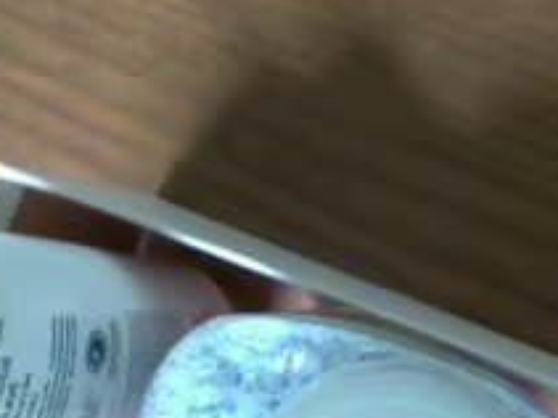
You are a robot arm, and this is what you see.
As the crow flies, the surface at (43, 308) to the surface at (437, 115) is 147 mm.
As the crow flies, the surface at (207, 363) to the surface at (326, 43) is 155 mm.
As the crow flies, the surface at (334, 138) to the surface at (554, 202) is 70 mm.
